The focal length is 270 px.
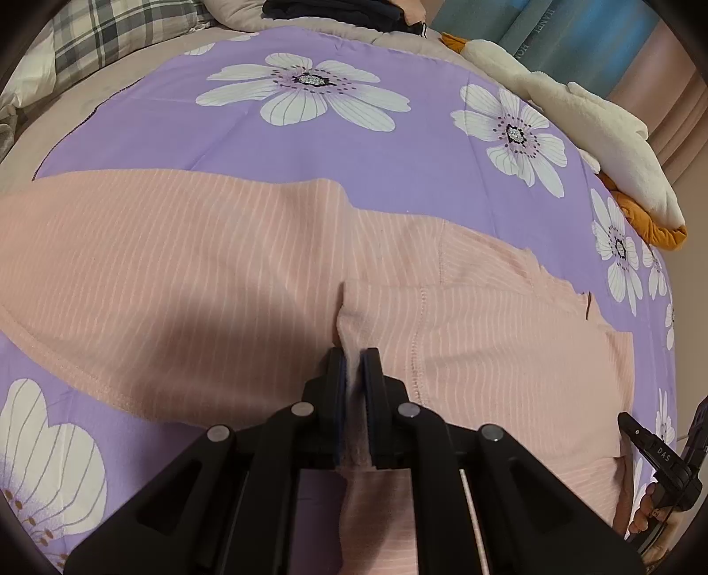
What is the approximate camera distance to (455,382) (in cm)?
12.4

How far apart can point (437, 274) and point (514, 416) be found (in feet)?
0.322

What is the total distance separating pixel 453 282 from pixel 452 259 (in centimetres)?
1.8

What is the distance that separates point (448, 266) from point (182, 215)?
157 mm

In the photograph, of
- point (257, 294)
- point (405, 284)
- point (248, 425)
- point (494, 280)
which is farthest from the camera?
point (494, 280)

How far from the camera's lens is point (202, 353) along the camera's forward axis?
0.099m

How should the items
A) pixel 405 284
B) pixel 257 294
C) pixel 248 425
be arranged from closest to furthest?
pixel 248 425, pixel 257 294, pixel 405 284

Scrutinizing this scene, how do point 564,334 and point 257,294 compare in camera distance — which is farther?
point 564,334

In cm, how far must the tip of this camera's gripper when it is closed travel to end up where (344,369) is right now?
2.5

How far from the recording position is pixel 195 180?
132mm

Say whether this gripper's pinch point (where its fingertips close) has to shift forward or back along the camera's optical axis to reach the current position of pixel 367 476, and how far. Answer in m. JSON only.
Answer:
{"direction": "back", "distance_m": 0.036}

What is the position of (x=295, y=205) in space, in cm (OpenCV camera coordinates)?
(-3.2, -4.5, 13.7)

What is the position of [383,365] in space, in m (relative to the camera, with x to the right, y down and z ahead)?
(0.013, 0.034, 0.120)

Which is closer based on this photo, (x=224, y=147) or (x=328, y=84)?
(x=224, y=147)

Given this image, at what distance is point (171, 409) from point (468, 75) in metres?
0.566

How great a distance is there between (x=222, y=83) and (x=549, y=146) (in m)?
0.509

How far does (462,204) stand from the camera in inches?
8.51

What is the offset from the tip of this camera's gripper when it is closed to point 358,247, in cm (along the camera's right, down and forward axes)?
(0.2, -5.8, 1.8)

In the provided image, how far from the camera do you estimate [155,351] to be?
0.090 meters

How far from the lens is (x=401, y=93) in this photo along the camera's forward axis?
12.34 inches

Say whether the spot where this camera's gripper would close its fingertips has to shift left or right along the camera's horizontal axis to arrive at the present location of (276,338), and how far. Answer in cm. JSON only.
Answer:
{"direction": "left", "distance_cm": 3.3}

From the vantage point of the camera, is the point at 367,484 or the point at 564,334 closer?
the point at 367,484

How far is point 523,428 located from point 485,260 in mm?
117

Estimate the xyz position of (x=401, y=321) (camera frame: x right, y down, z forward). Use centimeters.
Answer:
(2.3, 1.6, 13.2)

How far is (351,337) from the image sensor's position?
0.394 feet

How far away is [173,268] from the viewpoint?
10.7cm

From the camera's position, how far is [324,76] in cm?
27.0
